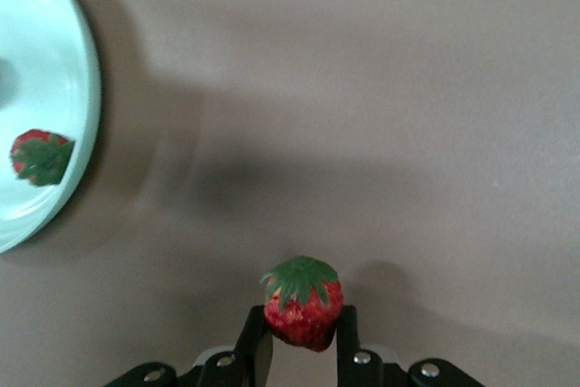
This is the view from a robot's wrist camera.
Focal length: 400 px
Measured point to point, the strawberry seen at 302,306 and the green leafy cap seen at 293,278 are 1.2 cm apart.
